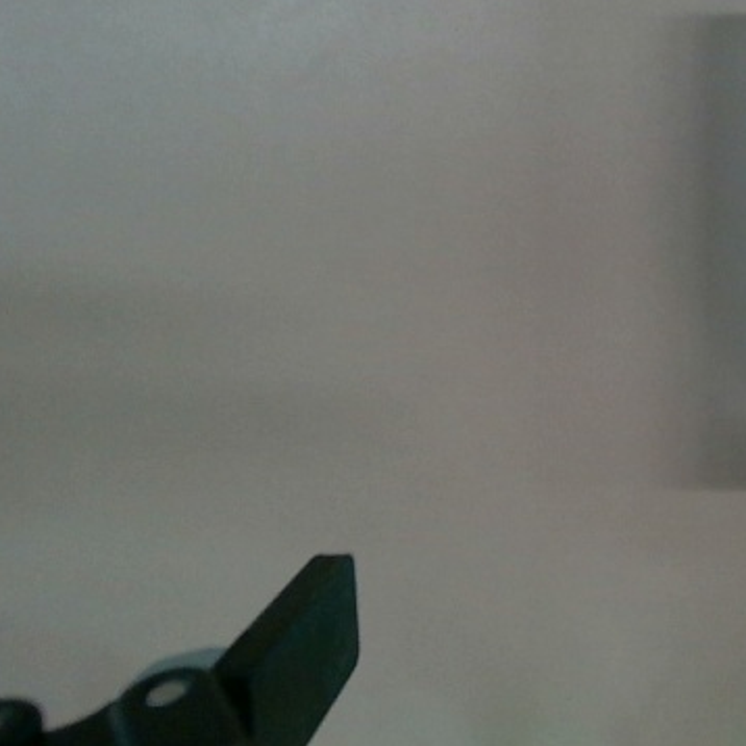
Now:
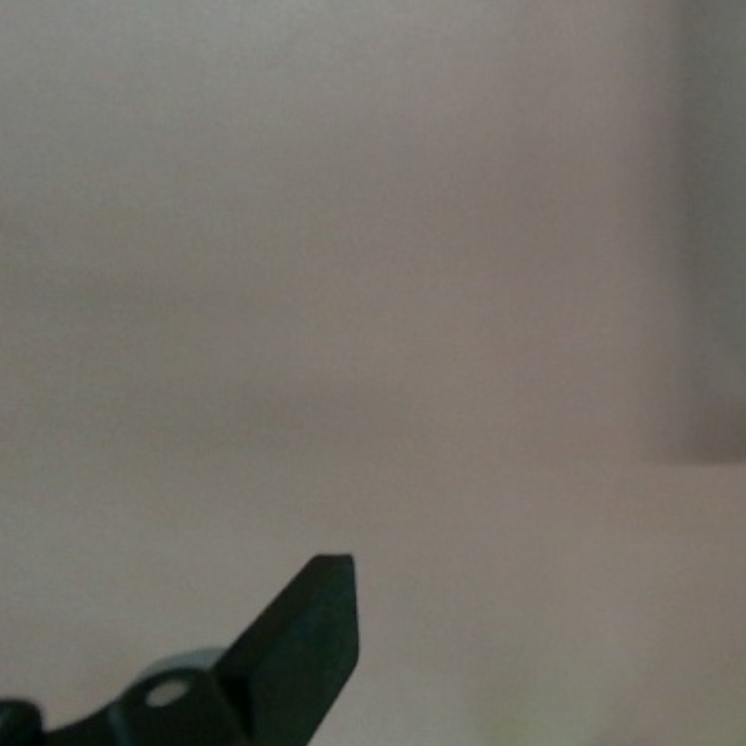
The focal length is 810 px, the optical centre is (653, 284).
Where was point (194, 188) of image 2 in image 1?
[218, 203]
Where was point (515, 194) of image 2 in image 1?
[536, 217]
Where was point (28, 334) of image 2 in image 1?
[45, 343]
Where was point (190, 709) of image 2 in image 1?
on the gripper
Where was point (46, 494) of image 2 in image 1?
[55, 504]
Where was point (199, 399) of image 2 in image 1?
[213, 412]
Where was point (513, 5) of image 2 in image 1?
[541, 31]
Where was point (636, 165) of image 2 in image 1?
[657, 191]
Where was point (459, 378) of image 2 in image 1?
[474, 397]
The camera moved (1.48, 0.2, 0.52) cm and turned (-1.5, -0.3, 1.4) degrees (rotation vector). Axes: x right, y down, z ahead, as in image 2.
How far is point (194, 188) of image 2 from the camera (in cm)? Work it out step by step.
In image 1: (218, 203)
Lens distortion: small
Without the rotation = (218, 203) rotated by (1.5, 0.3, -1.4) degrees = (220, 192)
Parallax in x = 220 - 194 = 26 px
Pixels from centre = 220 - 653 = -433 px
Depth = (focal length · move right - pixels from centre · move ahead) / parallax = (810 · 1.48 - (-433) · 0.52) / 26 = (1198.8 - (-225.16)) / 26 = 1423.96 / 26 = 54.8 cm
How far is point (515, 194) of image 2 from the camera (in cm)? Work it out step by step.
In image 1: (536, 217)
Lens distortion: small
Without the rotation = (536, 217) rotated by (1.5, 0.3, -1.4) degrees = (538, 198)
Parallax in x = 538 - 515 = 23 px
Pixels from centre = 538 - 653 = -115 px
Depth = (focal length · move right - pixels from centre · move ahead) / parallax = (810 · 1.48 - (-115) · 0.52) / 23 = (1198.8 - (-59.8)) / 23 = 1258.6 / 23 = 54.7 cm
